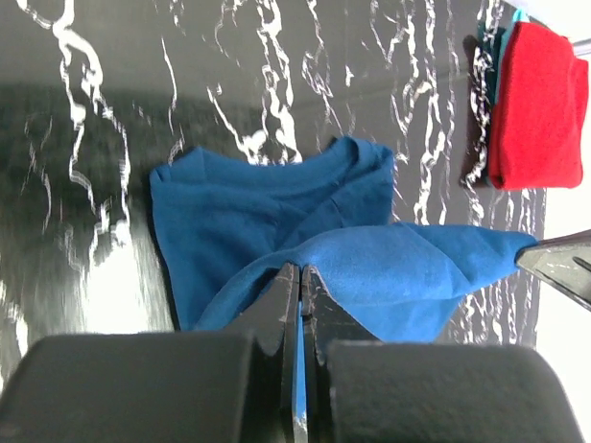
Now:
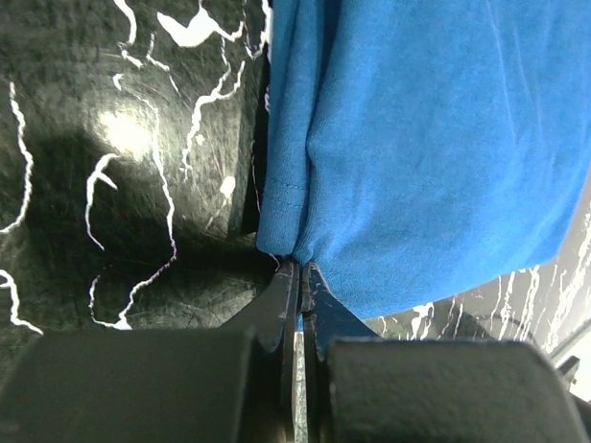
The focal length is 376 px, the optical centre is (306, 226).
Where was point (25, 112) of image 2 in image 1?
out of view
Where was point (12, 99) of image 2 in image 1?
out of view
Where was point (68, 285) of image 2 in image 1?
out of view
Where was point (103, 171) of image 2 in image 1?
out of view
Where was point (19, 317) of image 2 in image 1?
out of view
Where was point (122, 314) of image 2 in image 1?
out of view
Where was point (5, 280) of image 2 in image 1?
out of view
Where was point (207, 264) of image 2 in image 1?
out of view
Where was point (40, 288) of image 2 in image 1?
out of view
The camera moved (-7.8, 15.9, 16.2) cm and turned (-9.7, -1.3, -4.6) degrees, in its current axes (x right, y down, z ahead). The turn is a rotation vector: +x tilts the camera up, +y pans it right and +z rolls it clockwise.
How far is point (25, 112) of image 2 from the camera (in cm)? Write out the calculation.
In image 1: out of view, so can't triangulate
Estimated depth ≈ 8.8 cm
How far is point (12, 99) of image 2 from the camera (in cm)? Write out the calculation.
In image 1: out of view, so can't triangulate
Estimated depth ≈ 8.7 cm
